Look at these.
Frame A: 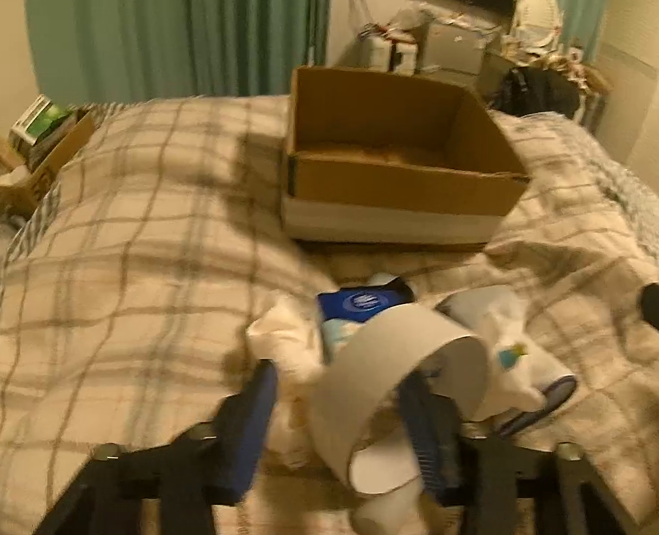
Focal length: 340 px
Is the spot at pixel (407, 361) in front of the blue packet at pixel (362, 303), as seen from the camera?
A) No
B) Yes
B

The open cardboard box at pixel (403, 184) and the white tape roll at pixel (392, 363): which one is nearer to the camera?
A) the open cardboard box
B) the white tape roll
B

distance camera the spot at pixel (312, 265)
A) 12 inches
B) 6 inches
A

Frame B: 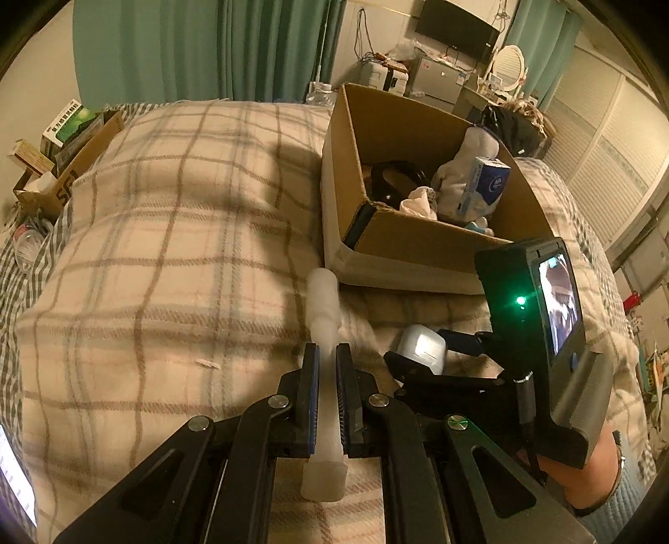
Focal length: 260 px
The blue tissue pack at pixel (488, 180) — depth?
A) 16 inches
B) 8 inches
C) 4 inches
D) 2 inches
B

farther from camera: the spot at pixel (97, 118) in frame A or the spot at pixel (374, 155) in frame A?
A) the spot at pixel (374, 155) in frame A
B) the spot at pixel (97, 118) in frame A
B

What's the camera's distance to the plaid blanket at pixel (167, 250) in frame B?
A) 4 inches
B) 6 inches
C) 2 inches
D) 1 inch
B

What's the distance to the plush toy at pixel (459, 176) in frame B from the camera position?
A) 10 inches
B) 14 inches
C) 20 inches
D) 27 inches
A

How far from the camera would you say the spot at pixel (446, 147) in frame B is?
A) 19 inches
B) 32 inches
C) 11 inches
C

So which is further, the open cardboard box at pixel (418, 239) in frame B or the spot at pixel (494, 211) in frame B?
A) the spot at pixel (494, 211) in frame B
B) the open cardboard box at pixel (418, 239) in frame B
A

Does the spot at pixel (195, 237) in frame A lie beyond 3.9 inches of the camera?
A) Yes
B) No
A

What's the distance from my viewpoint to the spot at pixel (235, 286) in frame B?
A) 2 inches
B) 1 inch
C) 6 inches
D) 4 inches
C

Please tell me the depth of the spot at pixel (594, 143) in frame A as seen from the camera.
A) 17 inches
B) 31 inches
A

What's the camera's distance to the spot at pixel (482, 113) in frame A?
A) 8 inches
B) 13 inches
B

